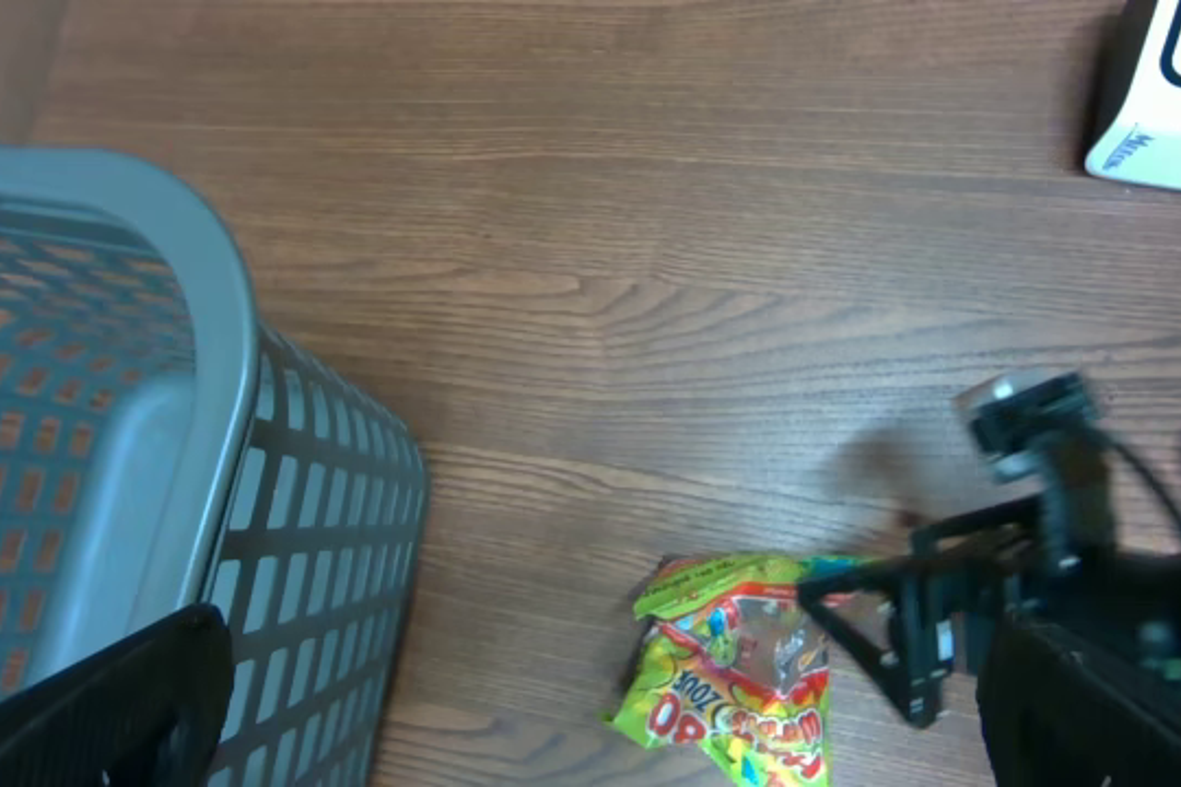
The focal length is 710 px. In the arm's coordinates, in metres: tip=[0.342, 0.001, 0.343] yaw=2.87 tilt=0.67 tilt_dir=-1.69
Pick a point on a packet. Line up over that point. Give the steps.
Packet: at (727, 696)
Going straight down, the gripper lands at: (663, 568)
Offset right in the picture ≈ 0.034 m
Offset up in the picture ≈ -0.066 m
Picture right, in the arm's axes = (cos(yaw), sin(yaw)) = (cos(2.87), sin(2.87)) = (-0.963, 0.268)
Picture up, in the arm's axes = (-sin(yaw), cos(yaw)) = (-0.268, -0.963)
Move = offset right × picture right + offset up × picture up = 0.034 × (-0.963, 0.268) + (-0.066) × (-0.268, -0.963) = (-0.015, 0.073) m
New position = tip + move = (0.342, 0.001) + (-0.015, 0.073) = (0.327, 0.074) m
Length of the move = √((-0.015)² + 0.073²) = 0.075 m
Lined up before moving (within 0.02 m)? 0.075 ≥ 0.02, so no
